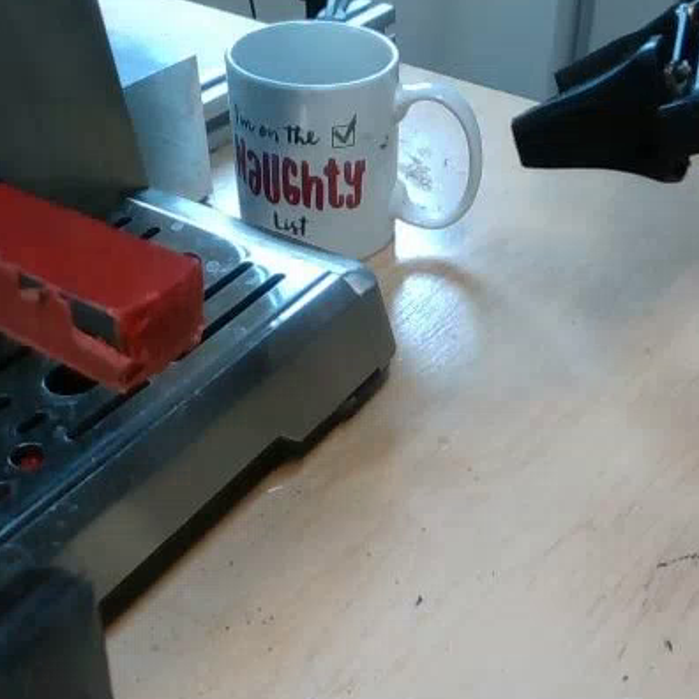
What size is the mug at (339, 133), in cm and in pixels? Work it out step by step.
True size ~ 11.6 cm
Edge pixels: (275, 23), (395, 229)
Apparent size = sqrt((395 - 275)**2 + (229 - 23)**2) = 238 px
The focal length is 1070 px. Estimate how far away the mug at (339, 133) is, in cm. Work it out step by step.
Distance from the camera = focal length * true size / apparent size = 1070 * 11.6 / 238 = 52.2 cm
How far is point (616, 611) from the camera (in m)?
0.37
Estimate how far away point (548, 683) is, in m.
0.34
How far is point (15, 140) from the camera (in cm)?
40.0
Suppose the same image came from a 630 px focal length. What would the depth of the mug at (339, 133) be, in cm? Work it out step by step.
Distance from the camera = focal length * true size / apparent size = 630 * 11.6 / 238 = 30.7 cm
